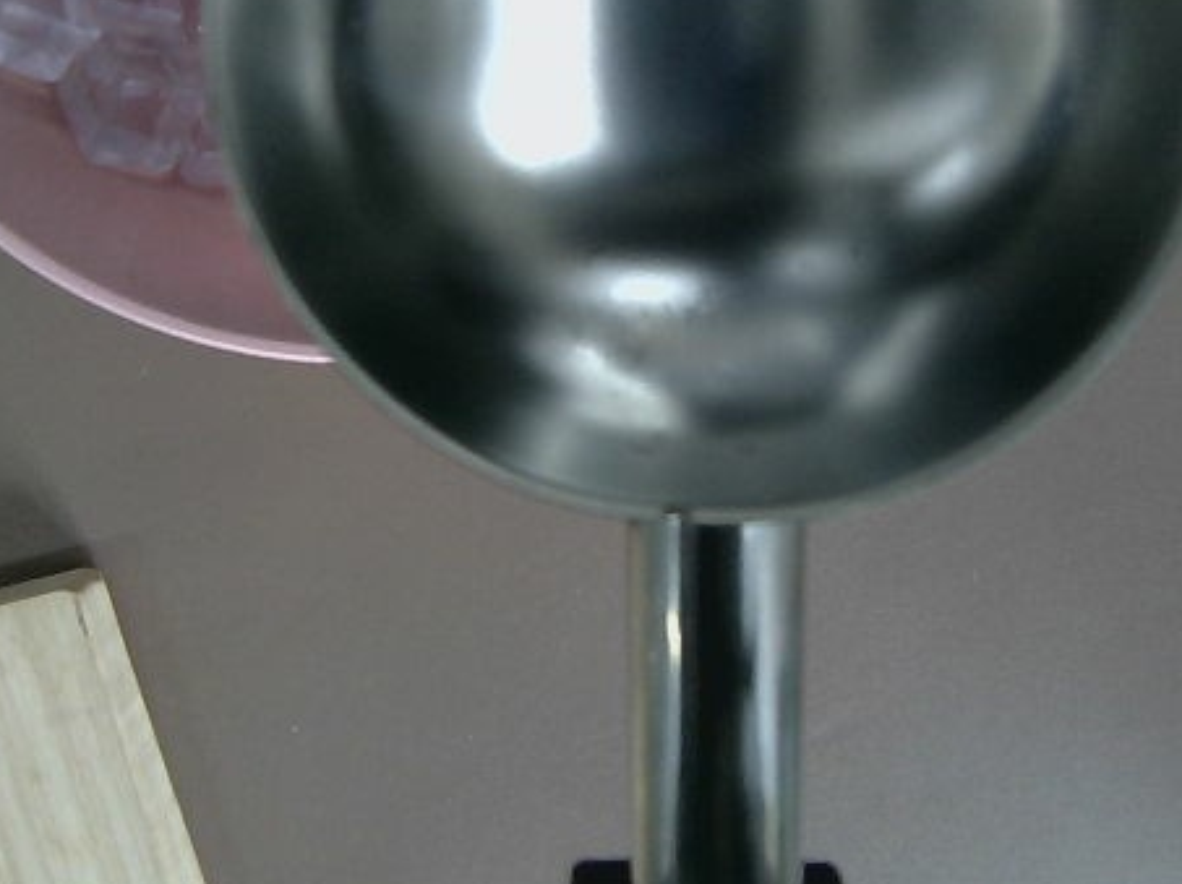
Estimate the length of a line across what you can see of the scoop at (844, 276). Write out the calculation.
True size: about 8.7 cm
Edge pixels: (285, 276), (1146, 276)
Size in pixels = 1146 - 285 = 861 px
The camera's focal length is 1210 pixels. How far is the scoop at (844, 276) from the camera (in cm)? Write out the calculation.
Depth = focal length * true size / size in pixels = 1210 * 8.7 / 861 = 12.2 cm
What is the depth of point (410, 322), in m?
0.123
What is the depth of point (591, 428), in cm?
11.8
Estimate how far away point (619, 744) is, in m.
0.320
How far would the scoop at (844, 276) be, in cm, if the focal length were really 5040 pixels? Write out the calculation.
Depth = focal length * true size / size in pixels = 5040 * 8.7 / 861 = 50.9 cm
